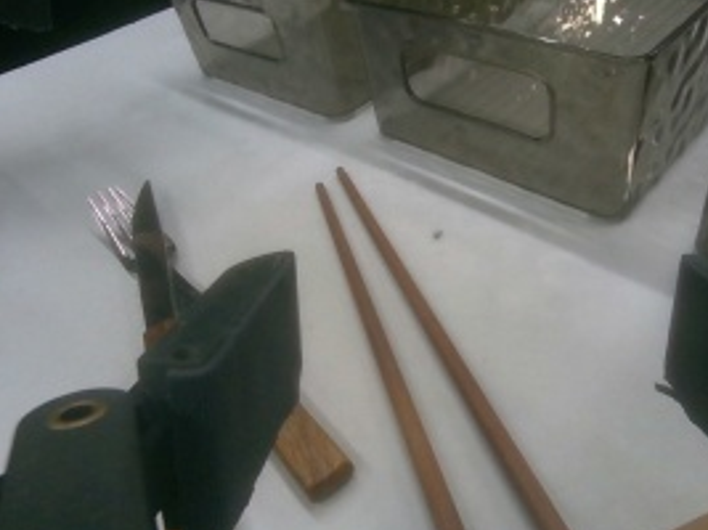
What's the camera's distance to the chopsticks located at 444,351? I need it in cm. Round it. Answer in JSON. -> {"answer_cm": 21}
What's the camera depth reading for the spot at 300,449? I need it in cm. Round it. Answer in JSON. -> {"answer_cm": 18}
Give the range difference of the spot at 383,213 relative to the spot at 658,152. I need it in cm. Round it. Answer in JSON. -> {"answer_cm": 4}
how far is the chopsticks located at 444,351 from the spot at 160,345 in real life
I need it in cm. Round it. Answer in JSON. -> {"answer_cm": 15}
Compute the depth of the spot at 605,518 in camera coordinates. I need it in cm. Round it. Answer in JSON. -> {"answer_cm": 16}
Please report the distance between the lens and the spot at 507,83. I need it in cm. Round it. Answer in JSON. -> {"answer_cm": 26}
How far off is the spot at 160,345 from whoever took this picture? I need it in cm. Round it. Answer in JSON. -> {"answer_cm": 7}
